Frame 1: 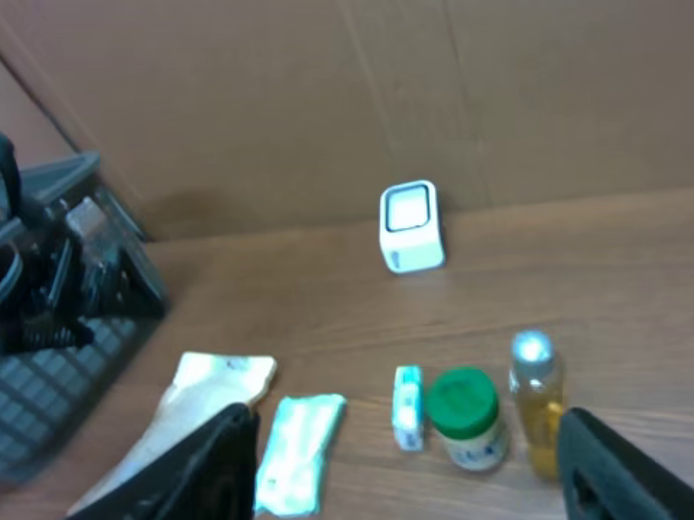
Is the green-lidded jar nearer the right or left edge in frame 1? Right.
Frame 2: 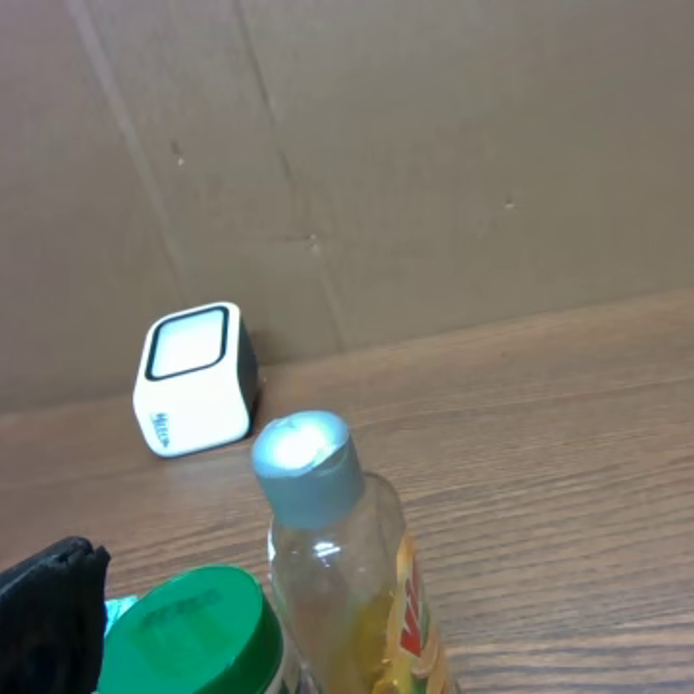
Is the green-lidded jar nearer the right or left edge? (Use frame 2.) Left.
